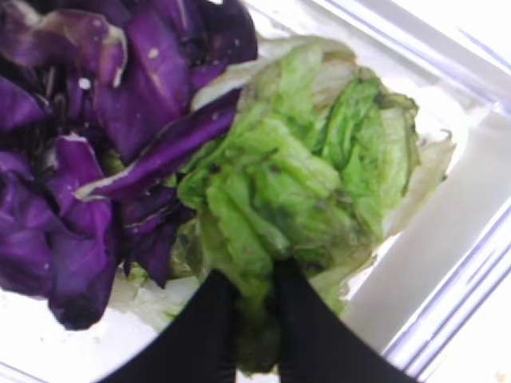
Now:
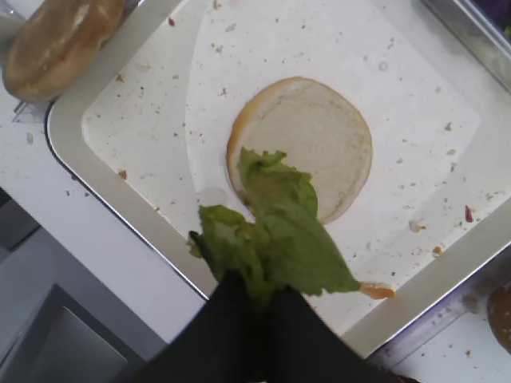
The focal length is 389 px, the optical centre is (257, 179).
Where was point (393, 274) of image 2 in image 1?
out of view
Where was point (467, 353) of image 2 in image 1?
out of view
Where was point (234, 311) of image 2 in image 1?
on the gripper
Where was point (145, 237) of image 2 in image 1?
out of view
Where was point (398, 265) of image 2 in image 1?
out of view
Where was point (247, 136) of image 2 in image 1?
out of view
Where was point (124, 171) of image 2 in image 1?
out of view
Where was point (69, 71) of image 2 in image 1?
out of view
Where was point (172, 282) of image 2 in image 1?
out of view
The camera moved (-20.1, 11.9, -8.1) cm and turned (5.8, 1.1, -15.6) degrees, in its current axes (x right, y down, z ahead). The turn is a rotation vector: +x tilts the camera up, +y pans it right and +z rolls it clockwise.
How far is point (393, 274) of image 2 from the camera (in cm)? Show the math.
Match in image 1: out of view, so can't triangulate
Depth ≈ 26.5 cm
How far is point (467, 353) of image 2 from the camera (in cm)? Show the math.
Match in image 1: out of view, so can't triangulate
Depth ≈ 27.4 cm
